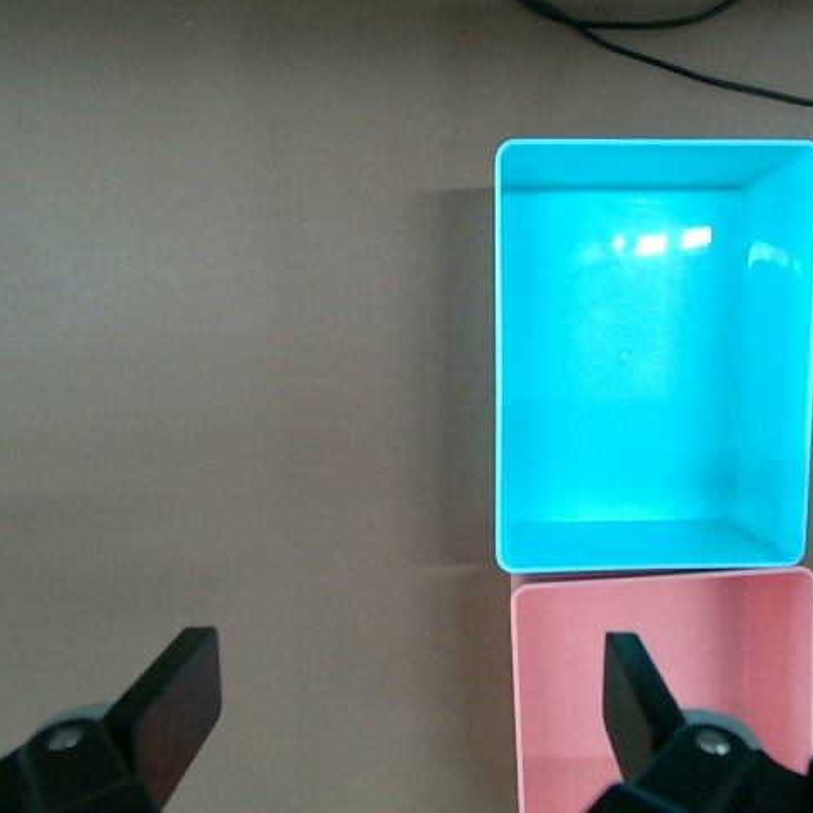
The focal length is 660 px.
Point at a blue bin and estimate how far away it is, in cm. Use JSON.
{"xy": [657, 279], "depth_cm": 58.3}
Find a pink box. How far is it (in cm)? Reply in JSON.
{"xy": [730, 635], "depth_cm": 61.4}
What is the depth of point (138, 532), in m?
0.591
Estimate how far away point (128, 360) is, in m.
0.575
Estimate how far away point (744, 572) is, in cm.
50.3
